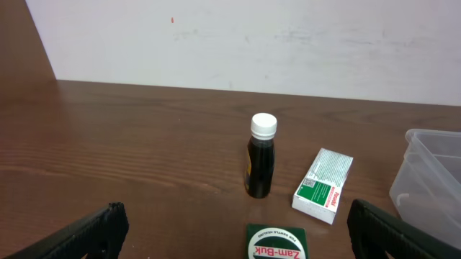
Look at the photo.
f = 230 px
I need to line up with the green Zam-Buk box @ (274, 242). How far sideways? (in centimeters) Leave out the unit. Count right as positive.
4
If the hand keeps moving straight where it points, how far until the fingertips are level with the green Zam-Buk box @ (274, 242)? (in centimeters) Leave out the unit.
9
How far forward is the white cap, measured from the fingertips along where the gripper points? (in centimeters) Leave out the unit.
17
What lateral offset separates the white cap from the gripper's fingertips? (in centimeters) Leave out the unit. Count right as positive.
4
Left or right: where is the container @ (425, 193) relative to the jaws?
right
In this picture, the white-and-green box @ (318, 194) is left of the gripper or right?
right
In the approach direction, what's the distance between the fingertips and the white-and-green box @ (318, 194)? (in centimeters) Leave out the unit.
15
